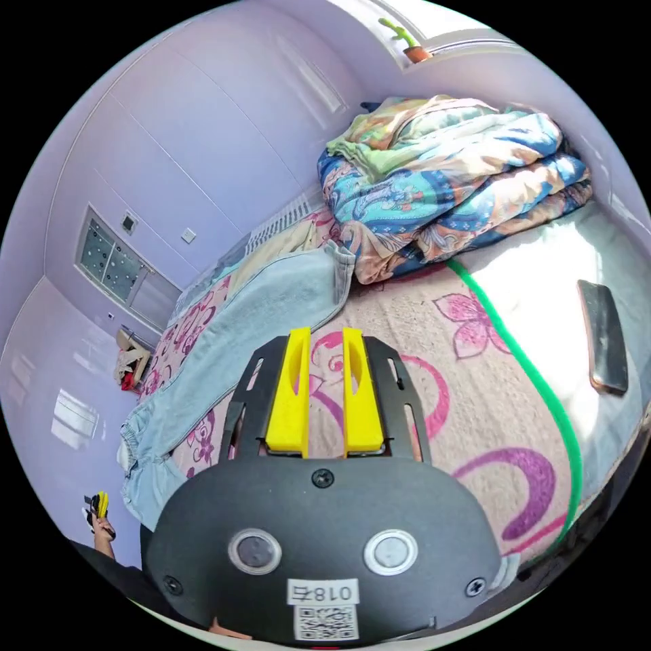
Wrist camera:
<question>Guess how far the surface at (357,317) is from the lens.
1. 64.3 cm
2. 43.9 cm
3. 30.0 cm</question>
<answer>3</answer>
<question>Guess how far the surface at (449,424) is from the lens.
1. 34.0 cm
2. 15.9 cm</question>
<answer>2</answer>
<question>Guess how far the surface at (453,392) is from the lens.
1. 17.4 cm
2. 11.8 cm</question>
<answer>1</answer>
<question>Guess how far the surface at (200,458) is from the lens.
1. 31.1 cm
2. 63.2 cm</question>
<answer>1</answer>
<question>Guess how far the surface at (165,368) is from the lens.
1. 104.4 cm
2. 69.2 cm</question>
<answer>2</answer>
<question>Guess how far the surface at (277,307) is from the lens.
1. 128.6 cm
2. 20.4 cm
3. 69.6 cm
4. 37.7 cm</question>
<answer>4</answer>
